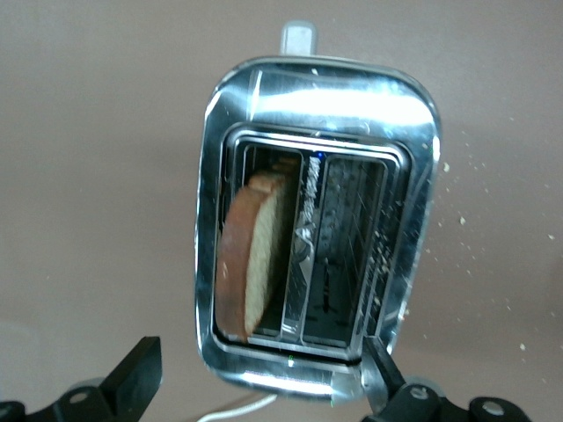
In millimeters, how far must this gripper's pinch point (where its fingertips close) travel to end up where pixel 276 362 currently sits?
104

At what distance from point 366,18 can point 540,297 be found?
1.248 ft

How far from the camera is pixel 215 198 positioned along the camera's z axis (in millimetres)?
226

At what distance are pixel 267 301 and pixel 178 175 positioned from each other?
233 mm

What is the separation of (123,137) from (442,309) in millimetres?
450

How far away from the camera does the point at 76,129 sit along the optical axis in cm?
41.7

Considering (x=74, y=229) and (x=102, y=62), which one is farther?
(x=74, y=229)

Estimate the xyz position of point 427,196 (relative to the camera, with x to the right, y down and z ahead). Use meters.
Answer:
(0.089, -0.011, 0.211)

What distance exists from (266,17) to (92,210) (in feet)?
1.054

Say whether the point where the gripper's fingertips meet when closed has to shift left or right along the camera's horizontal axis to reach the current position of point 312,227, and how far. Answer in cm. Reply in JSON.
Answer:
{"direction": "right", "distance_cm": 2.9}

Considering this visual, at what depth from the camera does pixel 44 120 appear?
0.419 metres

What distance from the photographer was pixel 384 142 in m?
0.204

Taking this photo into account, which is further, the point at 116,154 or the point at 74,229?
the point at 74,229

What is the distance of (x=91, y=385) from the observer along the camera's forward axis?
0.109m

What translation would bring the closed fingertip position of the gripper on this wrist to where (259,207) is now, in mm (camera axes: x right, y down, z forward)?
(-4, -66, 36)

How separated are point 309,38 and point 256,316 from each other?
0.652 ft

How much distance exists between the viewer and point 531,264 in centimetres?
39.6

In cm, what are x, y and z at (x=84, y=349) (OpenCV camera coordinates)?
(-30.3, 20.4, 51.2)

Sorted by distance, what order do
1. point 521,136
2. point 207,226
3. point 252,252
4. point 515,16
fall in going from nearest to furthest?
point 252,252, point 207,226, point 515,16, point 521,136

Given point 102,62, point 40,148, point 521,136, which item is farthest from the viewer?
point 40,148

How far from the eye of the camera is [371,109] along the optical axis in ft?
0.651

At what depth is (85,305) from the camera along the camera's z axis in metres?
0.490

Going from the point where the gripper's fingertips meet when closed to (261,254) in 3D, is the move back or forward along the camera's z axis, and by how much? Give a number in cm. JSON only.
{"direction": "forward", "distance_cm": 5.1}

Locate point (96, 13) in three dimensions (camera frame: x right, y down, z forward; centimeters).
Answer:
(-21.0, -22.5, 37.7)

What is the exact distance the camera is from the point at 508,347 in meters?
0.429

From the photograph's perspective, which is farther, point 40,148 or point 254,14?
point 40,148

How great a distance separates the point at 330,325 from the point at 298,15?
12.17 inches
